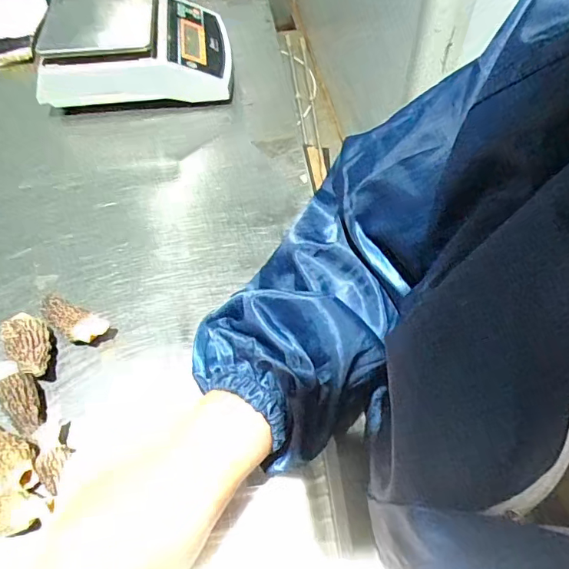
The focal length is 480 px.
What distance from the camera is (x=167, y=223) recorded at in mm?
541

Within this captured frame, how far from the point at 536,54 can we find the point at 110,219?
0.47 meters

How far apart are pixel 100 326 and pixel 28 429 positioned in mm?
100

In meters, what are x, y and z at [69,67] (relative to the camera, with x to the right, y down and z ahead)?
(-0.263, -0.265, 0.587)

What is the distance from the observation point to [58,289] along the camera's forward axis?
19.23 inches

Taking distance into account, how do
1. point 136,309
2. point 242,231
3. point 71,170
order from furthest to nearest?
point 71,170 → point 242,231 → point 136,309

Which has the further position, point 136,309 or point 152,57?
point 152,57

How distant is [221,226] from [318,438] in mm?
300

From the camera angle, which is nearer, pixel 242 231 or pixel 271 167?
pixel 242 231

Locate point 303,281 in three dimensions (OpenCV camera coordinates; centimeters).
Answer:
(1.4, -0.2, 34.0)

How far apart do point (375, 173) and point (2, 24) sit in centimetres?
83.5

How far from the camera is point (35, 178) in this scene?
22.98 inches

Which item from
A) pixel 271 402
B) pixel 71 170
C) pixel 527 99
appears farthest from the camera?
pixel 71 170

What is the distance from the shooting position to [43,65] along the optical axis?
1.922ft

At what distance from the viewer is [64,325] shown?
1.435 feet

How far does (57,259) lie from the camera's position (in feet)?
1.68

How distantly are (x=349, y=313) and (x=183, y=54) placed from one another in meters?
0.49

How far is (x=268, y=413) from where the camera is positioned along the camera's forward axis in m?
0.30

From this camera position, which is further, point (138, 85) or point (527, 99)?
point (138, 85)

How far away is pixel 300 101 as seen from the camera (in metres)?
1.64

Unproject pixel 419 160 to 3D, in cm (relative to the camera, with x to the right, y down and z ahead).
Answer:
(7.5, -6.9, 26.3)

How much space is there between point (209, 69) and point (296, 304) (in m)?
0.45

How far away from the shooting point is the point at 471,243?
0.23 metres
